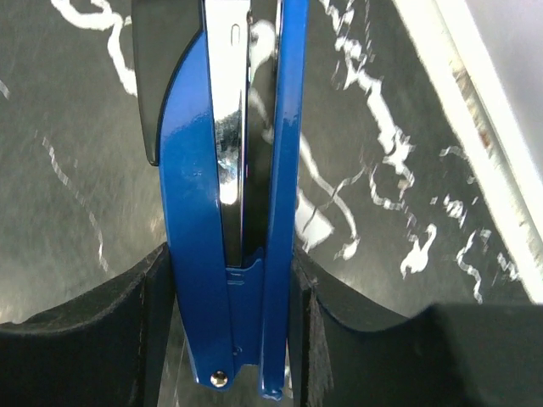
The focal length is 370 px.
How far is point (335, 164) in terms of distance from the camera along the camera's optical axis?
6.20 inches

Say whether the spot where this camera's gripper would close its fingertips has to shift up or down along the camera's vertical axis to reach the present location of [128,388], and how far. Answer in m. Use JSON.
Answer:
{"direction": "down", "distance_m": 0.024}

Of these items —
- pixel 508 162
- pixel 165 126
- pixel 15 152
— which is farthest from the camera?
pixel 508 162

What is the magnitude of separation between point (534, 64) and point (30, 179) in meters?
0.226

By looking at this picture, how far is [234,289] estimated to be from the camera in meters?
0.127

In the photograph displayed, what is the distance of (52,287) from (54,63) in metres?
0.094

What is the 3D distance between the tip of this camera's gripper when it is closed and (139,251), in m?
0.039

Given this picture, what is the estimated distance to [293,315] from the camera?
11.4 cm

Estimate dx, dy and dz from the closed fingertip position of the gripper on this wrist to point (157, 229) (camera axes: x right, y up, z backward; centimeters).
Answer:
(-3.1, 0.8, -0.5)

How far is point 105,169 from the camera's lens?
0.149m

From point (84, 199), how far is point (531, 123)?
0.207 metres

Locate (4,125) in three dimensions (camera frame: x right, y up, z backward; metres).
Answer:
(-0.110, 0.032, -0.144)

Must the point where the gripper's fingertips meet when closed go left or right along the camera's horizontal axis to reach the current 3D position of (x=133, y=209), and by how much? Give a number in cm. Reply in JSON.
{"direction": "left", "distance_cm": 4.1}

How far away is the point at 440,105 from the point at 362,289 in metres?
0.085

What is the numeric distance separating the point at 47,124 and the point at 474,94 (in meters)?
0.182

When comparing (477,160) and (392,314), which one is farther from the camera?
(477,160)

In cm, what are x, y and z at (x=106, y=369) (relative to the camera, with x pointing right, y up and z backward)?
(-3.2, -3.2, -6.9)

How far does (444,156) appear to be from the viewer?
161 millimetres

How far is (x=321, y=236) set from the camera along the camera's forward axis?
0.522 ft

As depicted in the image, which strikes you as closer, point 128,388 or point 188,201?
point 128,388

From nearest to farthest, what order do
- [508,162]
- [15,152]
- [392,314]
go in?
[392,314], [15,152], [508,162]

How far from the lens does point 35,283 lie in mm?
150

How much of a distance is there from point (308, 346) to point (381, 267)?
85mm

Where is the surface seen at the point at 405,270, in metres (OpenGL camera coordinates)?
(0.058, -0.029, -0.164)

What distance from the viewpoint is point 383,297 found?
0.164 meters

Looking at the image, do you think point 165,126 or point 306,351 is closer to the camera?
point 306,351

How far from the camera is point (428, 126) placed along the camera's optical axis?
0.160 meters
